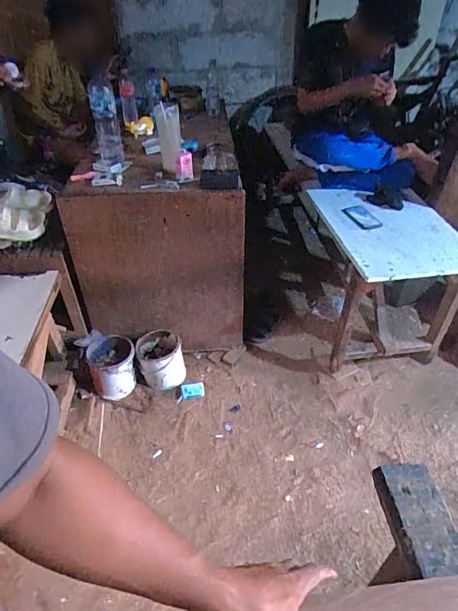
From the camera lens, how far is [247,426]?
64.52 inches

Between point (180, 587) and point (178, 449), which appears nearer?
point (180, 587)

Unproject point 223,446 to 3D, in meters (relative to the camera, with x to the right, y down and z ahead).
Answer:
(-0.022, 0.530, 1.574)

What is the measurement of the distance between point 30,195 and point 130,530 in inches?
54.76

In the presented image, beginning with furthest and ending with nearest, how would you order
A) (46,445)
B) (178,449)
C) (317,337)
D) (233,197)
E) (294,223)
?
(294,223) > (317,337) > (178,449) > (233,197) > (46,445)

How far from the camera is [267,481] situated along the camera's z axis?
1.466m

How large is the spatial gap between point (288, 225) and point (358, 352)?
114.2cm

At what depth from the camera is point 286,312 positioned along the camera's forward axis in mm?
2056

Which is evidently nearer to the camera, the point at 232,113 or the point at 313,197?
the point at 313,197

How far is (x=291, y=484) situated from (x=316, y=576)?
3.321 feet

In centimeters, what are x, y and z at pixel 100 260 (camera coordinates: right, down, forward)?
(-48.5, -16.9, 157.5)

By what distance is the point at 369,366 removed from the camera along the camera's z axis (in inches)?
69.08

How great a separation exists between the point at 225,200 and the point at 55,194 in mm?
593

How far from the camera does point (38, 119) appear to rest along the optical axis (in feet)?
5.811

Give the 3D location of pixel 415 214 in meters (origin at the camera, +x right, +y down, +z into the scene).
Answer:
(0.673, -0.326, 1.504)

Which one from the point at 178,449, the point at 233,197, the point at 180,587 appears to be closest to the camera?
the point at 180,587

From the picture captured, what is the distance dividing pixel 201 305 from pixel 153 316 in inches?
8.01

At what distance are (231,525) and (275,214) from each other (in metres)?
1.870

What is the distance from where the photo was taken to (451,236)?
1.426m

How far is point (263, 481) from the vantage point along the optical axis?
1.468m

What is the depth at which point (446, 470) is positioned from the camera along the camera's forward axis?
1466 millimetres

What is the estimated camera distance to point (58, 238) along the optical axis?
1.472 meters

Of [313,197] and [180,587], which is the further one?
[313,197]
